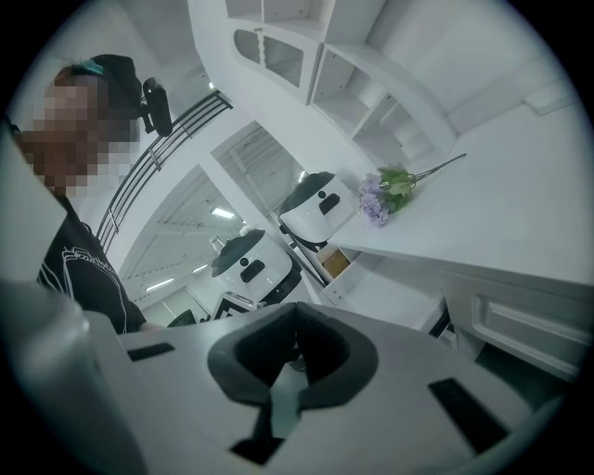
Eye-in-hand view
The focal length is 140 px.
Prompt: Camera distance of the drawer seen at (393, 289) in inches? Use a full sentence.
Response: Seen from the camera, the drawer seen at (393, 289) lies at a depth of 13.5 inches.

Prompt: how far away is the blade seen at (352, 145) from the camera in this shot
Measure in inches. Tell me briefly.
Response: I can't spot any blade.

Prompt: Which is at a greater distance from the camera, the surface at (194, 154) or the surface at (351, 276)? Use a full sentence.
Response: Of the surface at (194, 154) and the surface at (351, 276), the camera is farther from the surface at (194, 154).

